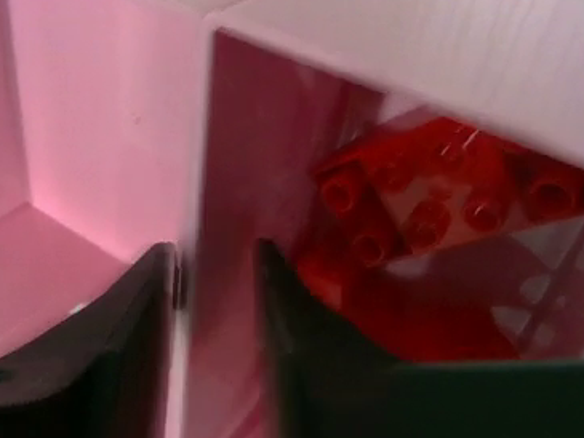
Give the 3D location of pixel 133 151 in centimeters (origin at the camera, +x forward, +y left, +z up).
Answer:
(22.6, 5.8, 2.5)

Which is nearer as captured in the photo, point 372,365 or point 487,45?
point 372,365

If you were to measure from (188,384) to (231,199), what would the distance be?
0.054 metres

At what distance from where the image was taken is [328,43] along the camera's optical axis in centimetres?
9.9

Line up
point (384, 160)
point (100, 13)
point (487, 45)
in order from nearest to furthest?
point (487, 45) < point (384, 160) < point (100, 13)

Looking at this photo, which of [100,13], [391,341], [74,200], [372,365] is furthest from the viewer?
[74,200]

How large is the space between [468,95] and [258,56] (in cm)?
4.1

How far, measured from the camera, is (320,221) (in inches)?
6.96

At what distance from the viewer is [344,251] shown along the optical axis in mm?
176

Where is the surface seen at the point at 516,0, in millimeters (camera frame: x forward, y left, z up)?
(128, -45, 44)

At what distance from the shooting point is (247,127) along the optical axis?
4.85 inches

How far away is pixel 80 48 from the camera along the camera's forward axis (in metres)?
0.212

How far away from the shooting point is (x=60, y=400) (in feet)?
0.196

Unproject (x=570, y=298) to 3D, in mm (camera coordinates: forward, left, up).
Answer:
(159, -66, -19)

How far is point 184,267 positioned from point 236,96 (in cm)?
3.9

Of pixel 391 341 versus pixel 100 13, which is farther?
pixel 100 13

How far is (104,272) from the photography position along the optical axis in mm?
258

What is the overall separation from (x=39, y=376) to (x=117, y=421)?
1.6 centimetres

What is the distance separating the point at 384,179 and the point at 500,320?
0.053 m

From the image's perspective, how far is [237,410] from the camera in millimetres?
197

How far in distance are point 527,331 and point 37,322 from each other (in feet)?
0.556

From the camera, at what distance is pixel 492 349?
0.551 ft

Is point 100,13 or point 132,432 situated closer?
point 132,432
